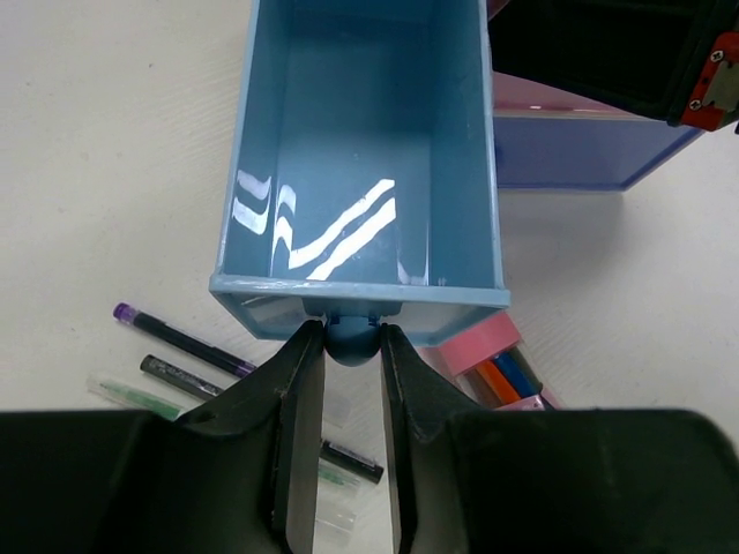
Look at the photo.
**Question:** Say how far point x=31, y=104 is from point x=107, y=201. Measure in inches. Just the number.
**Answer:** 3.5

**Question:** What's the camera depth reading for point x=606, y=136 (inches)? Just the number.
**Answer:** 10.2

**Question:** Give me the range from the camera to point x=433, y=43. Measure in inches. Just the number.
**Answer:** 7.7

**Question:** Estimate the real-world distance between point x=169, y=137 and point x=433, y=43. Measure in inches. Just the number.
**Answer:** 7.2

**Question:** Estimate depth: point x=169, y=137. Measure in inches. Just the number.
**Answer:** 11.4

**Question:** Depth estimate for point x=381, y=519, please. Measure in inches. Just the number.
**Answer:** 9.3

